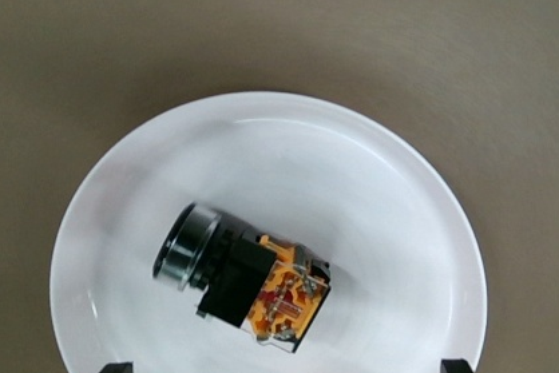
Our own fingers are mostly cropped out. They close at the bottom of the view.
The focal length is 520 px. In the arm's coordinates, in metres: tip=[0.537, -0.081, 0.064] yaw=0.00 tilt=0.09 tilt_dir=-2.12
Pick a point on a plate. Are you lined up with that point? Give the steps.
Plate: at (425, 221)
Where the gripper would land: (297, 314)
Error right in the image ≈ 0.053 m
Error up in the image ≈ 0.030 m
Image right, in the arm's axes = (cos(yaw), sin(yaw)) = (cos(0.00), sin(0.00)) = (1.000, 0.000)
Image up, in the arm's axes = (-sin(yaw), cos(yaw)) = (0.000, 1.000)
Move = error right * image right + error up * image up = 0.053 * (1.000, 0.000) + 0.030 * (0.000, 1.000) = (0.053, 0.030) m
Goal = tip + move = (0.537, -0.081) + (0.053, 0.030) = (0.590, -0.051) m
Distance to move = sqrt(0.053^2 + 0.030^2) = 0.061 m
Lined up (within 0.02 m)? 0.061 >= 0.02, so no
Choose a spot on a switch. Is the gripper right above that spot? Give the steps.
Switch: at (245, 282)
Where the gripper would land: (297, 314)
Error right in the image ≈ -0.020 m
Error up in the image ≈ 0.014 m
Image right, in the arm's axes = (cos(yaw), sin(yaw)) = (cos(0.00), sin(0.00)) = (1.000, 0.000)
Image up, in the arm's axes = (-sin(yaw), cos(yaw)) = (0.000, 1.000)
Move = error right * image right + error up * image up = -0.020 * (1.000, 0.000) + 0.014 * (0.000, 1.000) = (-0.020, 0.014) m
Goal = tip + move = (0.537, -0.081) + (-0.020, 0.014) = (0.517, -0.067) m
Distance to move = sqrt((-0.020)^2 + 0.014^2) = 0.024 m
Lined up (within 0.02 m)? 0.024 >= 0.02, so no
